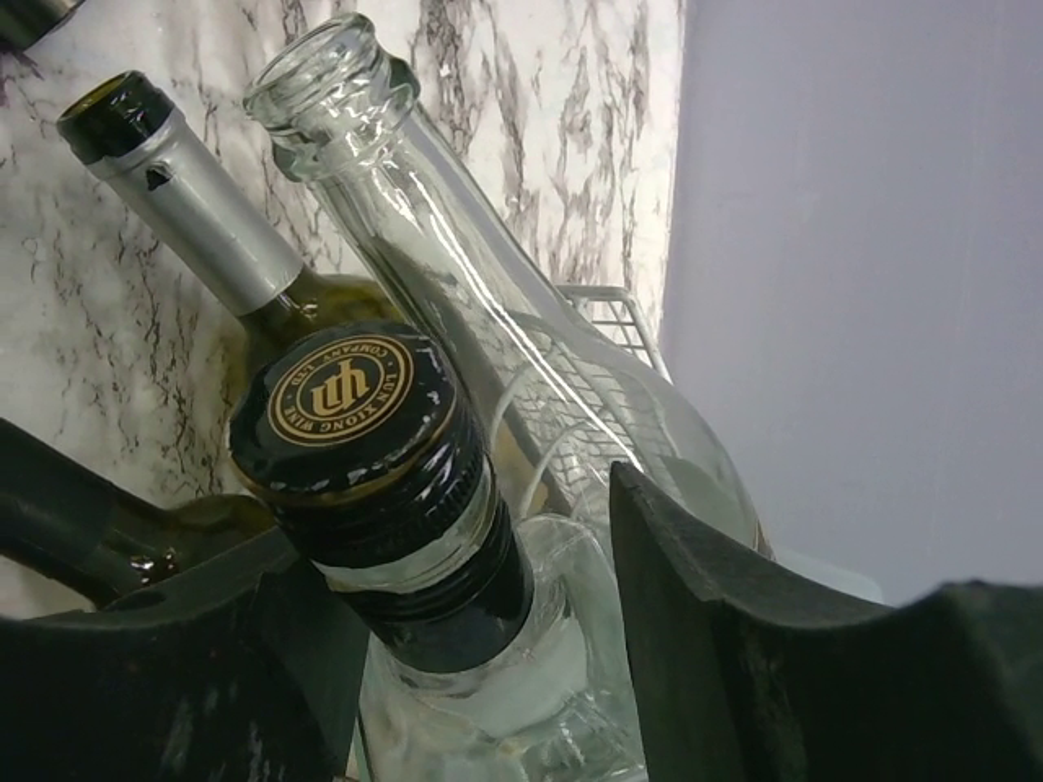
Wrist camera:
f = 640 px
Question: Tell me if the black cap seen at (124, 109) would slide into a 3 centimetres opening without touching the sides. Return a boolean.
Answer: True

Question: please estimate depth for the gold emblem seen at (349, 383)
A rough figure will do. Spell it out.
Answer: Nine centimetres

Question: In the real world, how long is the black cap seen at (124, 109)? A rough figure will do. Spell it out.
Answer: Three centimetres

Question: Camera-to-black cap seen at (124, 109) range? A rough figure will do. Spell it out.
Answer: Sixteen centimetres

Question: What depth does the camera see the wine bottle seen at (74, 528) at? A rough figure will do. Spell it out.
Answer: Sixteen centimetres

